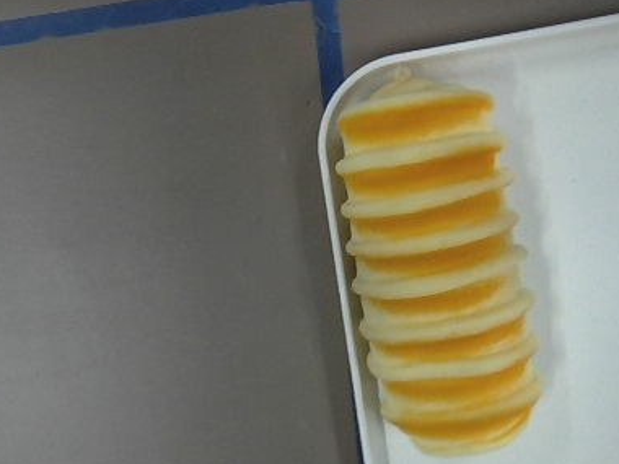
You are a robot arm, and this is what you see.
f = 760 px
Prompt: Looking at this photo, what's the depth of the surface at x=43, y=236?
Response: 31.1 centimeters.

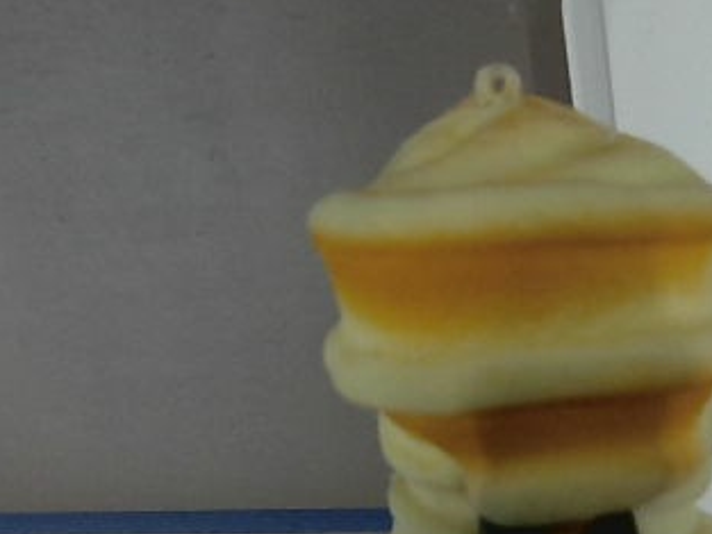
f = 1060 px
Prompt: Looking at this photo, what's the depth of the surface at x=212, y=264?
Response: 34.8 centimeters.

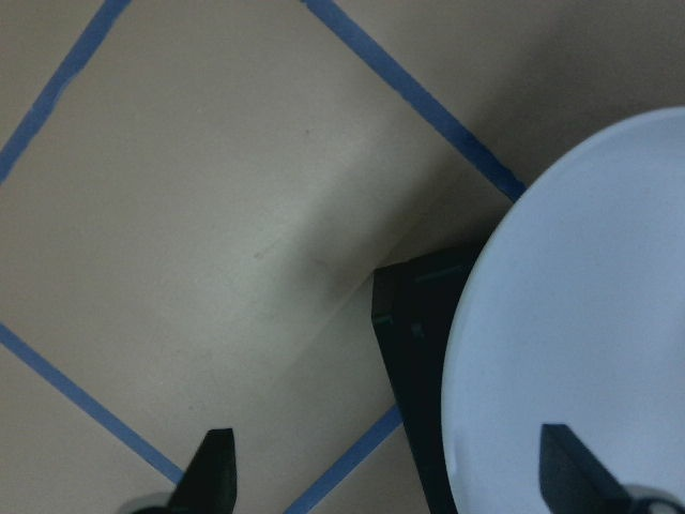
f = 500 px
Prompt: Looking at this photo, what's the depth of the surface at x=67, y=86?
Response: 23.7 centimeters.

